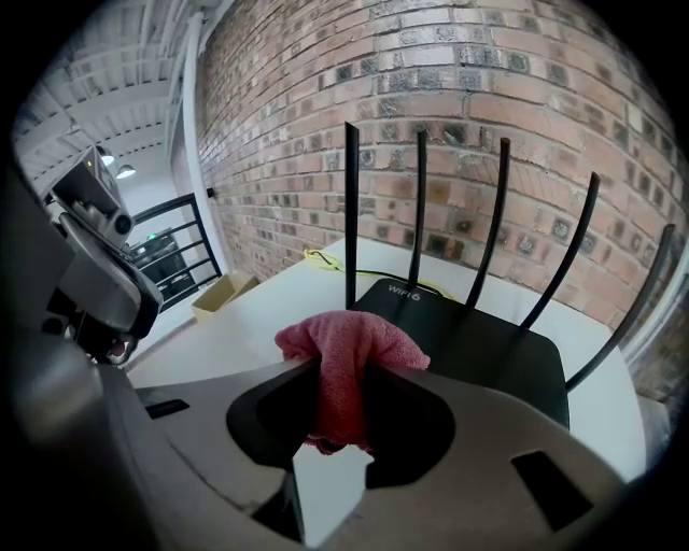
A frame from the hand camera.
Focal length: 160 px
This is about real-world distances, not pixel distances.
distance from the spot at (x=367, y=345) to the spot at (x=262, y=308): 0.208 meters
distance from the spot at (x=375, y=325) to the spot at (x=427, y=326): 0.083 meters
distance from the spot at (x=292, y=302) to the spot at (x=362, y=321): 0.177 meters
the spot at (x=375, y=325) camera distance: 0.107 meters
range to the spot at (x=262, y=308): 0.245 meters
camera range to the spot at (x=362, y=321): 0.107 meters
